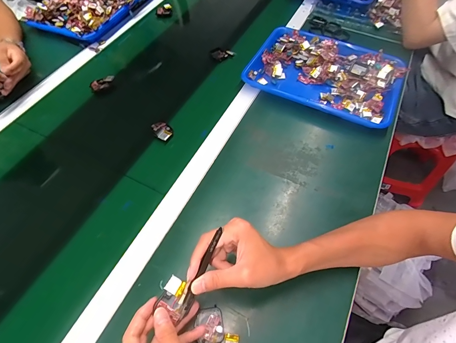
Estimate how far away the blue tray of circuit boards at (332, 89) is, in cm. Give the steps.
Opposite edges: (258, 50), (398, 99)
Actual size parallel to the image plane ≈ 35.5 cm
Size in the image = sqrt((398 - 258)^2 + (99 - 50)^2) = 148 px
Focal length ≈ 280 px
Distance = focal length * actual size / size in the image = 280 * 35.5 / 148 = 67.2 cm
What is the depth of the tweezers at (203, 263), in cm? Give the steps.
Opposite edges: (222, 228), (184, 309)
Actual size parallel to the image plane ≈ 10.8 cm
Size in the image = sqrt((222 - 184)^2 + (309 - 228)^2) = 89 px
Distance = focal length * actual size / size in the image = 280 * 10.8 / 89 = 34.0 cm
